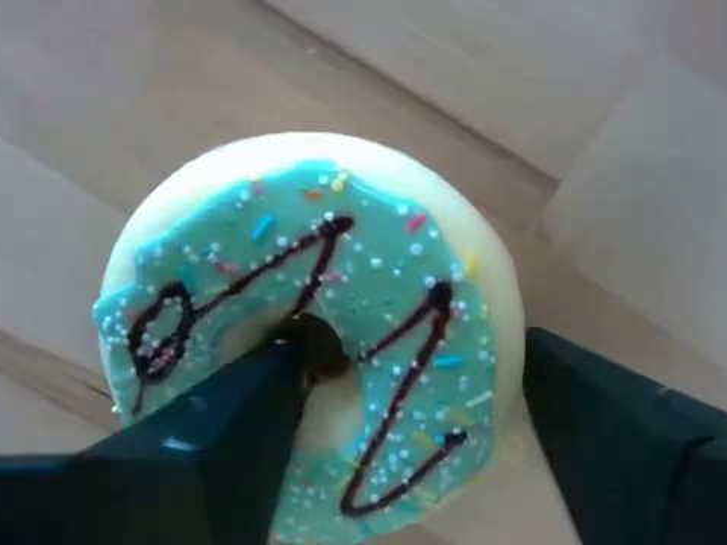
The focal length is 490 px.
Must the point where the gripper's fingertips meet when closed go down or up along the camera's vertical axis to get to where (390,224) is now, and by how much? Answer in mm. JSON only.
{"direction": "up", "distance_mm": 26}

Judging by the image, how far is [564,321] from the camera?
109 mm

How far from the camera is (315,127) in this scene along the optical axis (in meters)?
0.103

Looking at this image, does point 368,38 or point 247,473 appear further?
point 368,38

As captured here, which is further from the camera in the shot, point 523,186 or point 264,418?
point 523,186

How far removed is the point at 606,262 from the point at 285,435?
7.5 cm

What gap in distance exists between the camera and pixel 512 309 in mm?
88

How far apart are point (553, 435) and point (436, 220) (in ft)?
0.158

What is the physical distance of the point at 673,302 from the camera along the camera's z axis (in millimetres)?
106

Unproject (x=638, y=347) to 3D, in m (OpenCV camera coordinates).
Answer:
(0.062, 0.017, 0.109)

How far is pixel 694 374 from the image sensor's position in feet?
0.359

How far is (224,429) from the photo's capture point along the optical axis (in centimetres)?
6.4

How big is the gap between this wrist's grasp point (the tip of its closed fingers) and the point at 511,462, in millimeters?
38

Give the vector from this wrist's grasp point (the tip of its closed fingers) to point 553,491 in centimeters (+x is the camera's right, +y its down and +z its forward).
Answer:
(3.4, 3.6, 1.1)

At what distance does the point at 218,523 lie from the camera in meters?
0.062

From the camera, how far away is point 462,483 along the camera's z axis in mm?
90

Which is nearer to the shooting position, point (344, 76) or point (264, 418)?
point (264, 418)

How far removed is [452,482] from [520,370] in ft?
0.079

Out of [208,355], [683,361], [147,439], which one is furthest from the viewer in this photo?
[683,361]

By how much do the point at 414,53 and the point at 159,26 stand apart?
52 millimetres

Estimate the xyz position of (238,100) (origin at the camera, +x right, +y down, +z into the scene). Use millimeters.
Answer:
(-26, -36, 103)

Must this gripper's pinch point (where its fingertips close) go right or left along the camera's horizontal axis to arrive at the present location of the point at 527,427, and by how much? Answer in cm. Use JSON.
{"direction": "right", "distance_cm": 2.6}

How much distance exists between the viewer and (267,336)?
9.3 cm

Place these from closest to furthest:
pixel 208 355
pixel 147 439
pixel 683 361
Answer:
pixel 147 439 < pixel 208 355 < pixel 683 361

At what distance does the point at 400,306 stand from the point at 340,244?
1.5 centimetres

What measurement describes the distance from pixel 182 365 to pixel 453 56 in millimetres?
78

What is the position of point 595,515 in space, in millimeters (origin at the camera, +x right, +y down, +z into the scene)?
(38, 40, 80)
